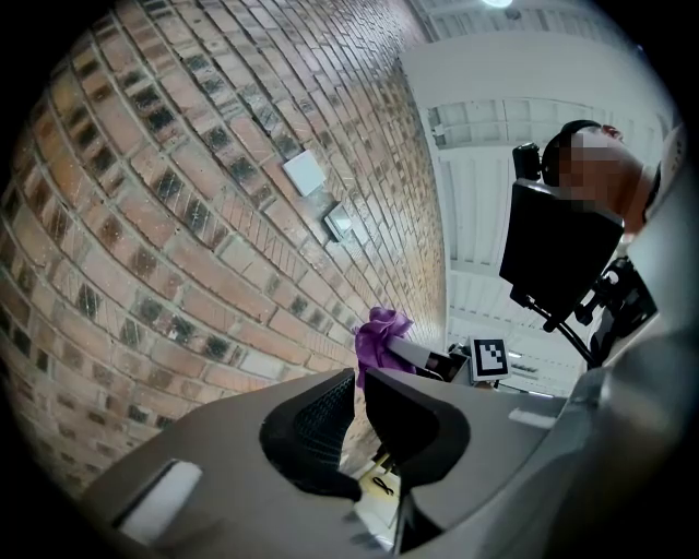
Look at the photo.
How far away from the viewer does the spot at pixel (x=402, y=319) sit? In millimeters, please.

Somewhere near 275 millimeters.

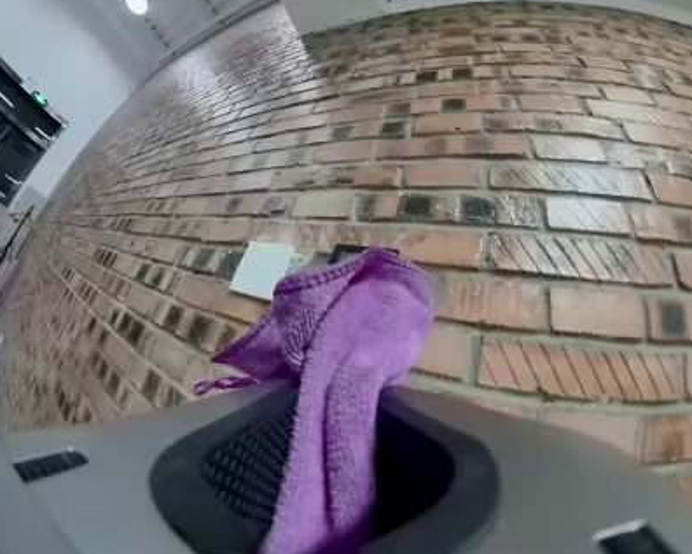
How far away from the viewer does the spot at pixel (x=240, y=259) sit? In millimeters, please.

Somewhere near 424 millimeters.

